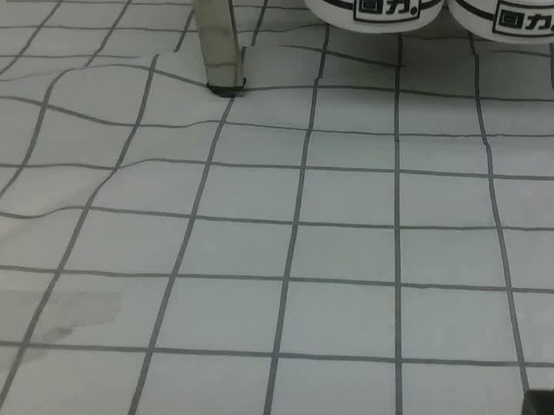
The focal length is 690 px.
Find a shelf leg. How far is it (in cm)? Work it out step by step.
Location: (220, 41)
Opposite edges: (200, 43), (237, 37)
Apparent size = √((237 - 200)² + (43 - 37)²) = 37 px
Physical size ≈ 2.1 cm
Depth = focal length × physical size / apparent size = 690 × 2.1 / 37 = 39.2 cm
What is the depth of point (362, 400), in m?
0.258
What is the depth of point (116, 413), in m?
0.252
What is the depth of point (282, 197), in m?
0.339
